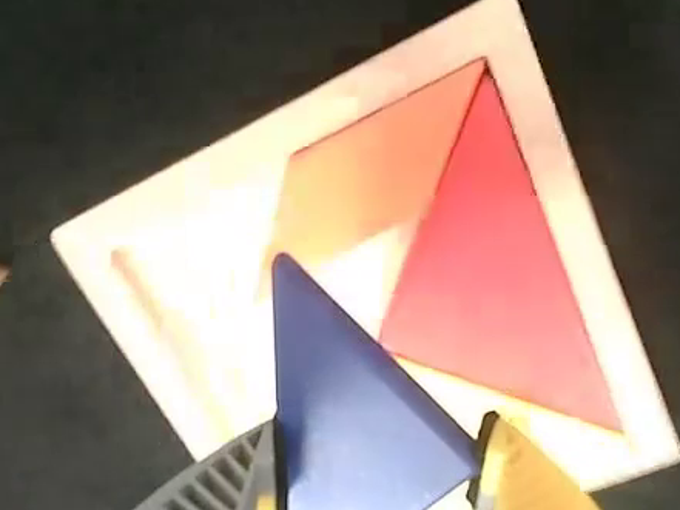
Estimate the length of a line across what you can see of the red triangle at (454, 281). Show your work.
Physical span ≈ 4.2 cm
Edges: (390, 305), (555, 244)
Span in pixels = sqrt((555 - 390)^2 + (305 - 244)^2) = 176 px
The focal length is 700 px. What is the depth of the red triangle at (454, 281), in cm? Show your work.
Depth = focal length * physical span / span in pixels = 700 * 4.2 / 176 = 16.7 cm
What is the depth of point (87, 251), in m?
0.182
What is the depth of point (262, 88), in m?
0.163
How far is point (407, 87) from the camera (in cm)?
15.5
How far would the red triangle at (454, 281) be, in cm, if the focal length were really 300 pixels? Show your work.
Depth = focal length * physical span / span in pixels = 300 * 4.2 / 176 = 7.2 cm
